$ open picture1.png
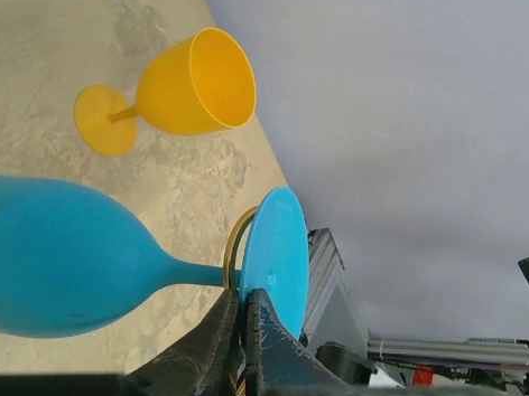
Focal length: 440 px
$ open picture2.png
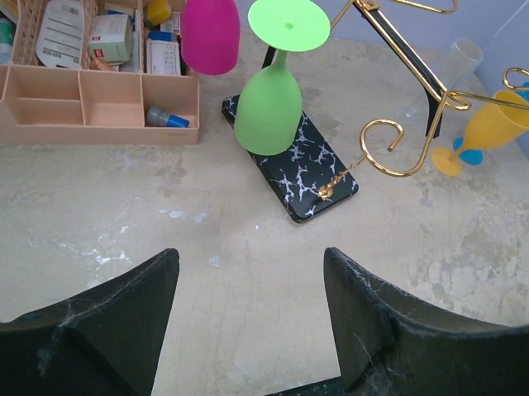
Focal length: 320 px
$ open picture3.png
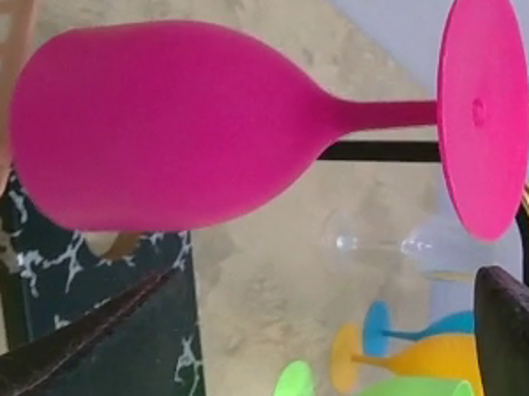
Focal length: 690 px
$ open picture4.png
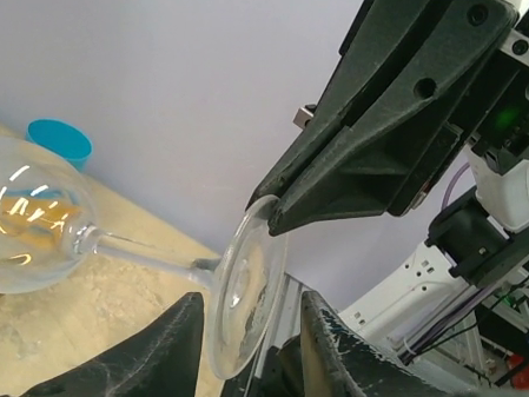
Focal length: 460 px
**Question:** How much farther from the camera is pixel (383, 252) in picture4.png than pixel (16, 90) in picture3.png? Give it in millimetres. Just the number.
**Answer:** 594

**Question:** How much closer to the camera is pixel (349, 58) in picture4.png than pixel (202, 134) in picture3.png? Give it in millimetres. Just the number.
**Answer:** 36

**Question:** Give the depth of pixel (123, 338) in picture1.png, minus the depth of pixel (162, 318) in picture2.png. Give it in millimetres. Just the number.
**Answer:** 321

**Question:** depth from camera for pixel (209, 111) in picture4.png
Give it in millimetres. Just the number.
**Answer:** 787

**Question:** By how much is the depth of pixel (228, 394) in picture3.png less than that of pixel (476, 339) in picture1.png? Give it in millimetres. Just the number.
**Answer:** 236

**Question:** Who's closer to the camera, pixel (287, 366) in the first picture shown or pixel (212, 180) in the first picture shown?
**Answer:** pixel (287, 366) in the first picture shown

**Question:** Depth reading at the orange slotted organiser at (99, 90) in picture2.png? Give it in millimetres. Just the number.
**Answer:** 475

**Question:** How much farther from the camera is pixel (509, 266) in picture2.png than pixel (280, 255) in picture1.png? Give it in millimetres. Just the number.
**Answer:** 418

